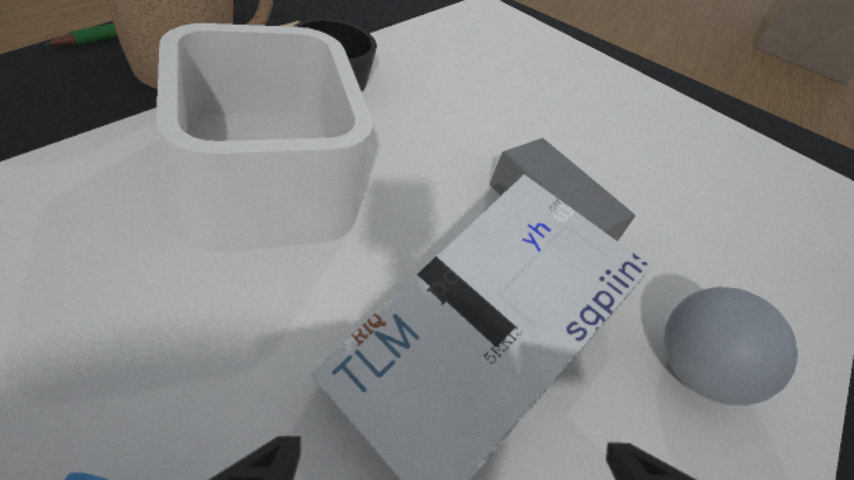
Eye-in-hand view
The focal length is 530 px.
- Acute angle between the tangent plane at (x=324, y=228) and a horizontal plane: 90°
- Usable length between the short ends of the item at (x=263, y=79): 101 millimeters
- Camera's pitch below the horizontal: 46°
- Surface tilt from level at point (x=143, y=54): 83°
